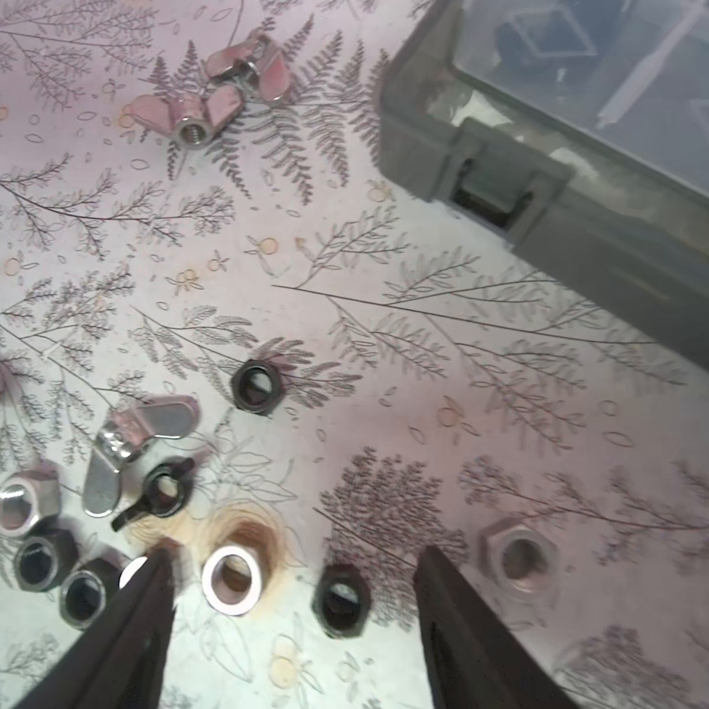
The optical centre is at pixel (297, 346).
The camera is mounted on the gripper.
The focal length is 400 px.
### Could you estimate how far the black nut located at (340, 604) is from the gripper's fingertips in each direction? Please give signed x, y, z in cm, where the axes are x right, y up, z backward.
[1.8, -4.1, -5.6]

